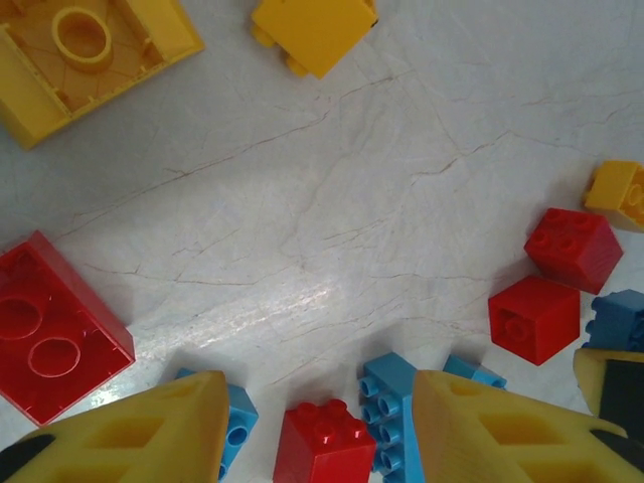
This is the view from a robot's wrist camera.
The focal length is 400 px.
<question>Which half of the picture (right or left) would you mask so that the upturned yellow brick @ (x=86, y=51) stays visible?</question>
<answer>Right.</answer>
<question>Which side of the blue brick @ (x=392, y=408), left or right from the camera's view, can a gripper come in from sideways with no risk of bumping the upturned yellow brick @ (x=86, y=51)?</question>
<answer>Right.</answer>
